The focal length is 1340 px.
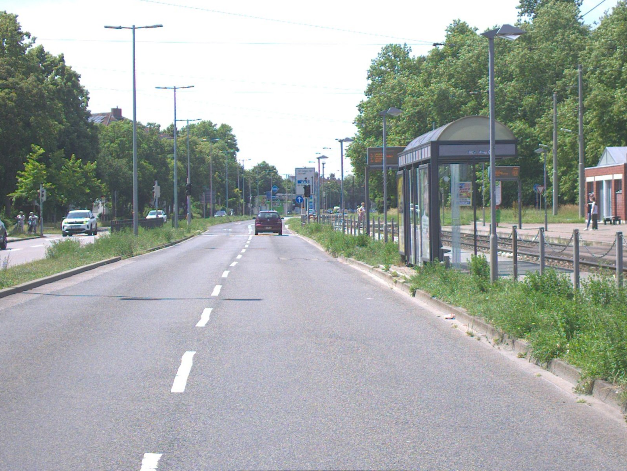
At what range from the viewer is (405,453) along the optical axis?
8.48 metres

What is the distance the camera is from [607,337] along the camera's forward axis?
40.2ft

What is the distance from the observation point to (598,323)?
12.8 metres

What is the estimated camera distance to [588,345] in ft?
40.0

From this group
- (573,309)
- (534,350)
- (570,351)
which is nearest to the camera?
(570,351)

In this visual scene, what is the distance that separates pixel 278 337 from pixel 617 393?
577 cm

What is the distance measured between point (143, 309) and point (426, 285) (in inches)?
227

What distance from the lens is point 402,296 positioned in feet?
72.9

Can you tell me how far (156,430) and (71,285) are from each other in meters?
16.2

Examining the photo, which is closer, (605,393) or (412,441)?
(412,441)

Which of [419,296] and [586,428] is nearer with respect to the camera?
[586,428]

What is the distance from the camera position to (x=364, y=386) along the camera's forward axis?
450 inches

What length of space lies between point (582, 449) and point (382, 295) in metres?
14.1

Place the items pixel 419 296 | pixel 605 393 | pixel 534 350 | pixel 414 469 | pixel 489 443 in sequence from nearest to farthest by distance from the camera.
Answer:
pixel 414 469 → pixel 489 443 → pixel 605 393 → pixel 534 350 → pixel 419 296

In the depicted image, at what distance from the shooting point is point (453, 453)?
853 centimetres

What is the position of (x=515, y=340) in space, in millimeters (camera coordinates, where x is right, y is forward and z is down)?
(2200, 14599, 1136)

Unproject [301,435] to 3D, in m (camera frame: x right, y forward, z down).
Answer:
(-0.08, 8.95, 1.32)

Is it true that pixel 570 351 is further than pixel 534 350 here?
No

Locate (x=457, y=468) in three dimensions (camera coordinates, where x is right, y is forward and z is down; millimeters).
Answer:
(862, 8031, 1382)

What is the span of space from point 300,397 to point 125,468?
3069 mm

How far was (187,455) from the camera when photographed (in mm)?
8414

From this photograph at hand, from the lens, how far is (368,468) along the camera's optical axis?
794 cm

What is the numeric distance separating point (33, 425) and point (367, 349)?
5584 mm
